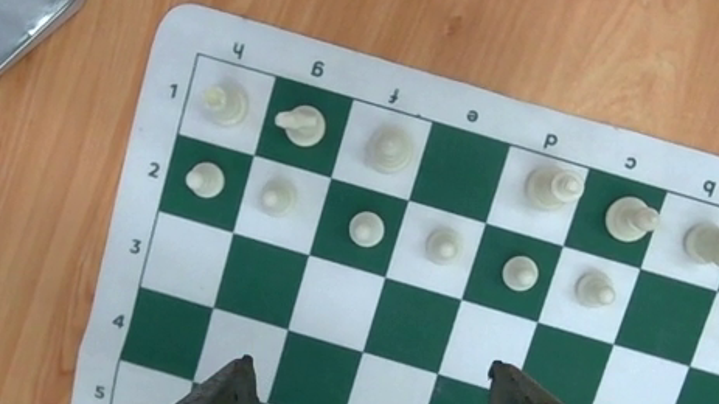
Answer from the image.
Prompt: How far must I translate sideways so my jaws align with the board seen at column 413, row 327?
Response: Right 0.018 m.

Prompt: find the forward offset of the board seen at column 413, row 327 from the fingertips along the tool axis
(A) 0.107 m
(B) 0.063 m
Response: A

